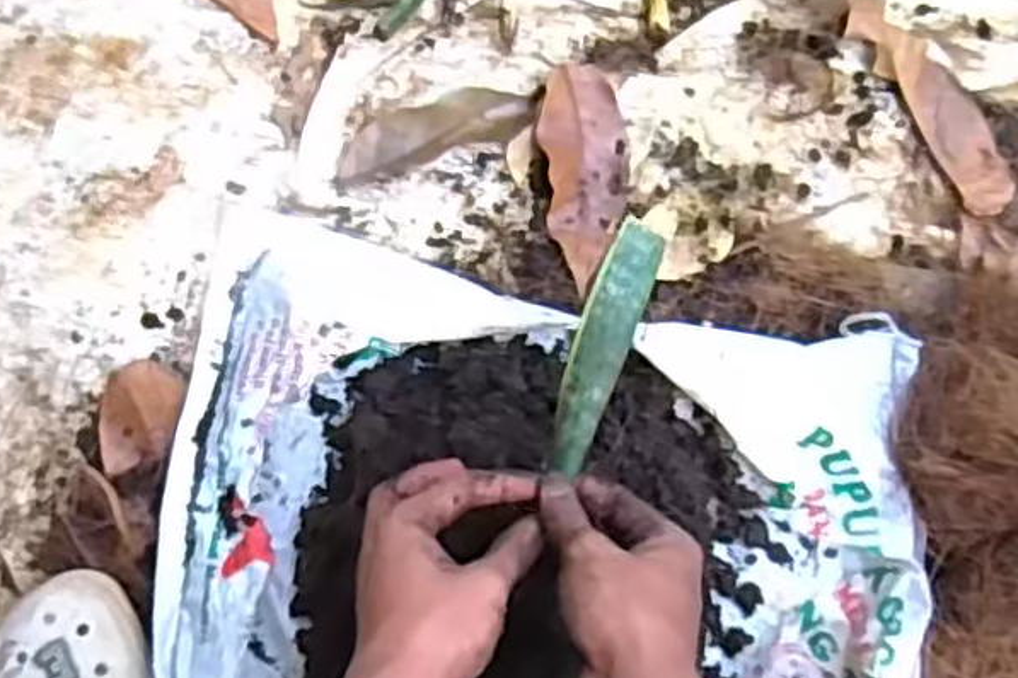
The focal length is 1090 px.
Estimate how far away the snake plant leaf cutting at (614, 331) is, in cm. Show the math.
Edge pixels: (645, 224), (553, 472)
Real size ≈ 13.8 cm
Size in the image = √((645 - 553)² + (472 - 224)²) = 265 px
Distance = focal length × real size / size in the image = 1090 × 13.8 / 265 = 56.8 cm
